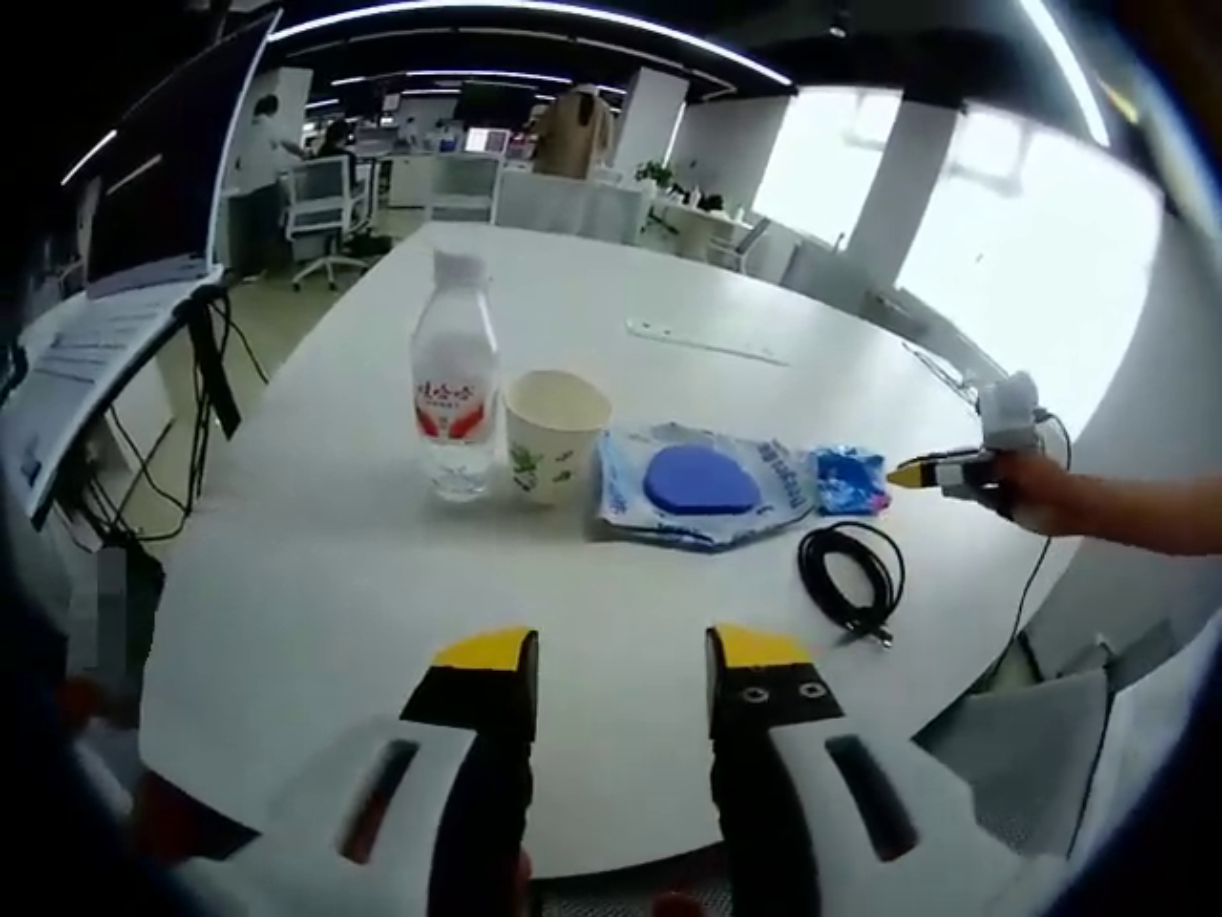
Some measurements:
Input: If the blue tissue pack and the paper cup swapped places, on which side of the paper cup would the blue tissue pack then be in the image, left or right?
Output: Left.
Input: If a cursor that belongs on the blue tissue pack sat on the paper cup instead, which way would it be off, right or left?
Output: Left.
